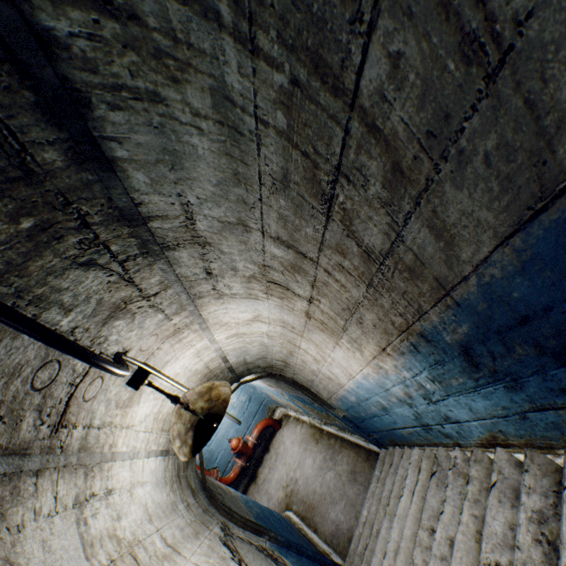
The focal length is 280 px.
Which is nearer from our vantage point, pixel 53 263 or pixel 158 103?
pixel 158 103

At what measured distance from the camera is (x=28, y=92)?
0.61 meters

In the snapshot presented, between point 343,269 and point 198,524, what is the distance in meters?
2.65

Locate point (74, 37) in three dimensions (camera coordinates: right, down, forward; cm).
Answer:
(-43, -51, 58)

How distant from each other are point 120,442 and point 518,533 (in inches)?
94.7

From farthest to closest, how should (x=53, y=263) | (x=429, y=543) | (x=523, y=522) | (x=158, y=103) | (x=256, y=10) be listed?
(x=429, y=543) > (x=523, y=522) > (x=53, y=263) > (x=158, y=103) > (x=256, y=10)

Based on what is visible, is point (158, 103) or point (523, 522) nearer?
point (158, 103)

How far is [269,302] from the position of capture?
6.17 feet

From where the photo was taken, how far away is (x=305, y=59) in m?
0.69

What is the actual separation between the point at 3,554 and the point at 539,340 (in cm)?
200

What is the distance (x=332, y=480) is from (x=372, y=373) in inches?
156

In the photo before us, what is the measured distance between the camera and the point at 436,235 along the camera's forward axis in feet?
3.13

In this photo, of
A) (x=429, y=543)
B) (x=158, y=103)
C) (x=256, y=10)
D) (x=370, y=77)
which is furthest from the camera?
(x=429, y=543)

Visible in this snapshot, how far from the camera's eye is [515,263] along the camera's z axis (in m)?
0.89

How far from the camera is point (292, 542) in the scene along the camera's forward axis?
11.6 feet

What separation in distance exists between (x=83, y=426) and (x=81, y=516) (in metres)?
0.40

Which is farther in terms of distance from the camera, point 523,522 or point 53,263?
point 523,522

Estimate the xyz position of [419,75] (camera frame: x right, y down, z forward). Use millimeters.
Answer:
(307, -466, 636)

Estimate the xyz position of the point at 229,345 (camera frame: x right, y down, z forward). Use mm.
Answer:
(-454, 529, 2400)

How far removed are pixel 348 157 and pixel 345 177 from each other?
2.8 inches

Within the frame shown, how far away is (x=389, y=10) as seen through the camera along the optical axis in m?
0.57

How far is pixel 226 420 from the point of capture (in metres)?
6.64

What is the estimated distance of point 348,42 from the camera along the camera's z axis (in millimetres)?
636
